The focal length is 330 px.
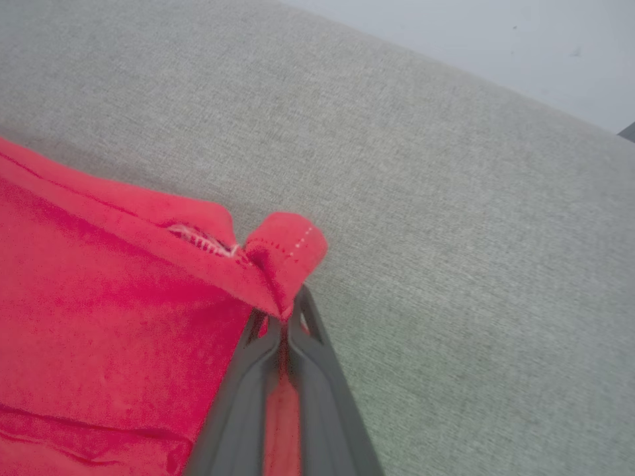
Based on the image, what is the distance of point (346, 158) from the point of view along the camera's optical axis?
19.7 centimetres

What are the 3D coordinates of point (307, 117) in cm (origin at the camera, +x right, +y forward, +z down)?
(-0.6, 20.4, -7.5)

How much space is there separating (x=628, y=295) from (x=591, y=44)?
28.3 cm

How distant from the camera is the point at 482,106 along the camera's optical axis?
232mm

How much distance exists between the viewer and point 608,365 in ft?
0.581

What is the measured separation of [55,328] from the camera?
134 mm

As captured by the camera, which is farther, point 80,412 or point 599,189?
point 599,189

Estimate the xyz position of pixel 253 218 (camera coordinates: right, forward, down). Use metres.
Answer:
(-0.035, 0.174, -0.011)

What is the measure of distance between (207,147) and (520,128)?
0.204m

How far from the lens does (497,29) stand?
351mm

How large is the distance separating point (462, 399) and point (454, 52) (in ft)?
1.231

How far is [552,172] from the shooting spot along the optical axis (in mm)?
219

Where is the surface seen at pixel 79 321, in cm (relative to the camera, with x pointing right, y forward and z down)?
(-10.9, 13.7, 3.9)

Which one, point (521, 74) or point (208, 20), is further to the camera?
point (521, 74)

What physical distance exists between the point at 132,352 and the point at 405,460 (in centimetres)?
13.0

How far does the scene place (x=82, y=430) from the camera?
4.87 inches

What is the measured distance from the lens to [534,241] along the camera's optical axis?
19.6cm

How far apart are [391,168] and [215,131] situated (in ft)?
0.352

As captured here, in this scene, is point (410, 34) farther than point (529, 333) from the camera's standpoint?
Yes

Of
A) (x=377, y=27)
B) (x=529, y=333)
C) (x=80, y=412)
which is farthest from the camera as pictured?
(x=377, y=27)

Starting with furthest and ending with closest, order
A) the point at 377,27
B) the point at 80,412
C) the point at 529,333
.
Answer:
the point at 377,27
the point at 529,333
the point at 80,412

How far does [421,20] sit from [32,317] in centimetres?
43.3

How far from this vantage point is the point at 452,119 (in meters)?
0.222
